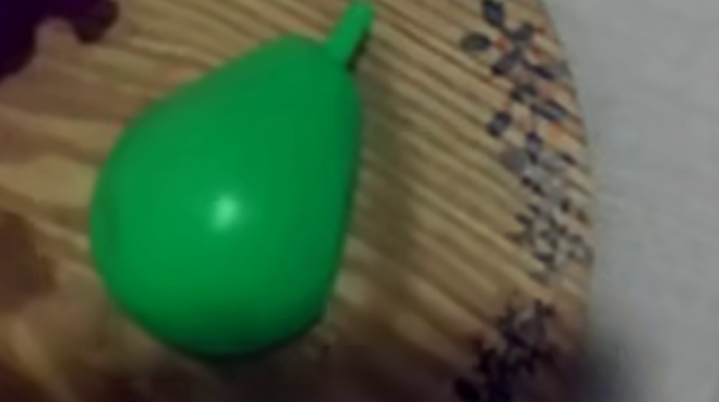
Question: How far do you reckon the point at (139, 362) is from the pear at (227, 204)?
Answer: Looks like 8.1 centimeters.

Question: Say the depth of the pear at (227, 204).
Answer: It's about 19.6 centimeters away.

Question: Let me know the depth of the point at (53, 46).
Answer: About 26.4 centimeters.

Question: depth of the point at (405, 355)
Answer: 24.6 centimeters or so.

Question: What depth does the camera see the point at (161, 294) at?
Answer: Around 20.0 centimeters.

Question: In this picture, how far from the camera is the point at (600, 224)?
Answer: I'd say 25.4 centimeters.

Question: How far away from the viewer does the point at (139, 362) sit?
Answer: The depth is 25.2 centimeters.

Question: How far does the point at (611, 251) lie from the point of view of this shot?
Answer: Close to 25.3 centimeters.

